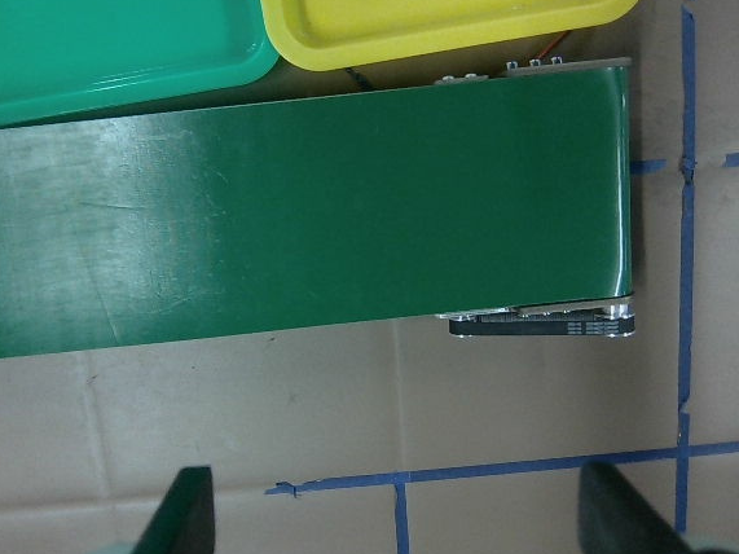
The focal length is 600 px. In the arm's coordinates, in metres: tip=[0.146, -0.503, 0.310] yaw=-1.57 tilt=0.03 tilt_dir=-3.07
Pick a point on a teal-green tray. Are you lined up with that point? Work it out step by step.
Teal-green tray: at (44, 33)
Where the gripper would land: (367, 305)
Error right in the image ~ -0.227 m
Error up in the image ~ 0.193 m
Image right, in the arm's axes = (cos(yaw), sin(yaw)) = (cos(-1.57), sin(-1.57)) = (0.001, -1.000)
Image up, in the arm's axes = (-sin(yaw), cos(yaw)) = (1.000, 0.001)
Move = error right * image right + error up * image up = -0.227 * (0.001, -1.000) + 0.193 * (1.000, 0.001) = (0.193, 0.227) m
Target = tip + move = (0.146, -0.503) + (0.193, 0.227) = (0.339, -0.276) m
Distance to move = sqrt(0.193**2 + 0.227**2) = 0.298 m
Lined up (within 0.02 m)? 0.298 >= 0.02, so no
